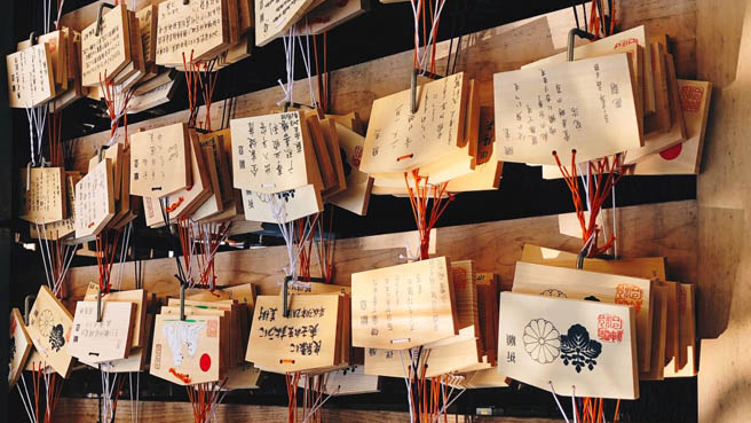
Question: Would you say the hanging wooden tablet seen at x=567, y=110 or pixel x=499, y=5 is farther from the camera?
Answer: Pixel x=499, y=5.

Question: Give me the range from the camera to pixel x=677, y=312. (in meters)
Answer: 1.24 m.

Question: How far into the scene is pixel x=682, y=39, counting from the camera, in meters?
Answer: 1.29 m.

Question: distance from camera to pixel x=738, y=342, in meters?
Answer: 1.23 m.

